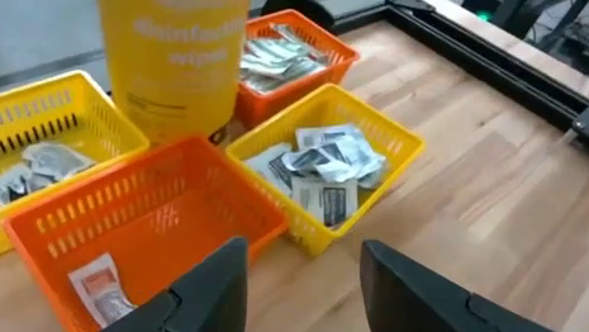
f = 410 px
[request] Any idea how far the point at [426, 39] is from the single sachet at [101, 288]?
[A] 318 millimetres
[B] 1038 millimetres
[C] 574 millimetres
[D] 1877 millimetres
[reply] [C] 574 millimetres
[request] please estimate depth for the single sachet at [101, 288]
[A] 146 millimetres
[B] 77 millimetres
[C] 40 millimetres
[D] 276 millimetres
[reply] [D] 276 millimetres
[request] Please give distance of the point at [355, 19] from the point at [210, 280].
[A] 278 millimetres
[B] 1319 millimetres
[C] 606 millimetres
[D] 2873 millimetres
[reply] [C] 606 millimetres
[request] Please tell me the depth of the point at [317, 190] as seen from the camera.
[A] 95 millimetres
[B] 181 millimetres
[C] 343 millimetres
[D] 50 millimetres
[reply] [C] 343 millimetres
